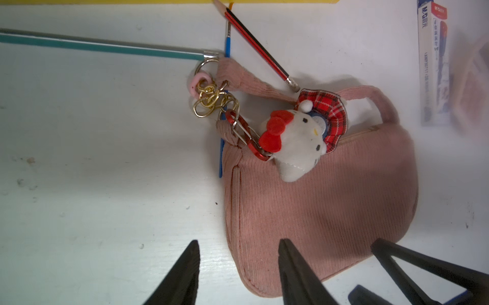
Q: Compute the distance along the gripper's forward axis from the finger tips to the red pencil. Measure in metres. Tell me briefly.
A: 0.137 meters along the approach axis.
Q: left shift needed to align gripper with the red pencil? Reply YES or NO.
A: YES
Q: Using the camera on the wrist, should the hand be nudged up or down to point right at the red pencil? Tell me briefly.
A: Head up to aim at the red pencil.
